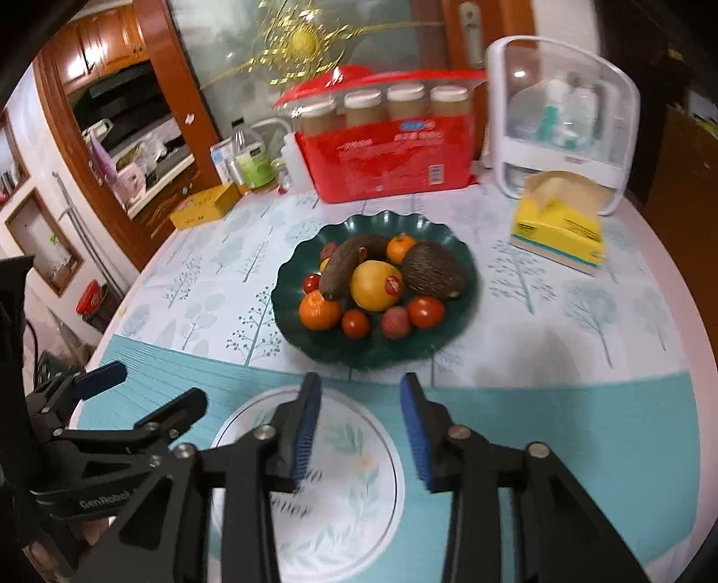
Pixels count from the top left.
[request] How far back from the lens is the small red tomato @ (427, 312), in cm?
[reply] 25.9
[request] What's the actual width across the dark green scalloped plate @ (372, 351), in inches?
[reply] 9.3
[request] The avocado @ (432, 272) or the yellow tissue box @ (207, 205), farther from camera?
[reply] yellow tissue box
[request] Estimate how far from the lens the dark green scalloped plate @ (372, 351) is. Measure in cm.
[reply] 26.8
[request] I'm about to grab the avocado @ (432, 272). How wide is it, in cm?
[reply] 6.6
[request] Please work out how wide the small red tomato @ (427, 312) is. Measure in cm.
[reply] 3.6
